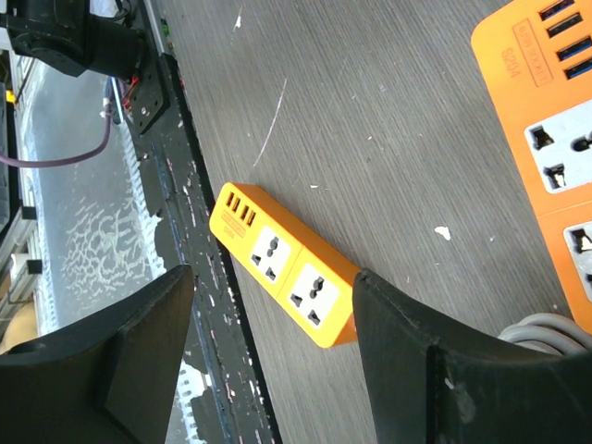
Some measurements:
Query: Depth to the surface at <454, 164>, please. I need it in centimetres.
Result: 24.2 cm
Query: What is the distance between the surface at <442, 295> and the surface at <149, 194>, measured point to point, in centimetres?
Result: 36.0 cm
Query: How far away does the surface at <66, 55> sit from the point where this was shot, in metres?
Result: 0.408 m
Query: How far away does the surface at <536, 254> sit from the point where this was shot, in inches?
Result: 8.4 in
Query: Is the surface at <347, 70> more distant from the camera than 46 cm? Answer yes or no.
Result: no
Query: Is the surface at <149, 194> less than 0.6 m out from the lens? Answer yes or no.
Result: yes
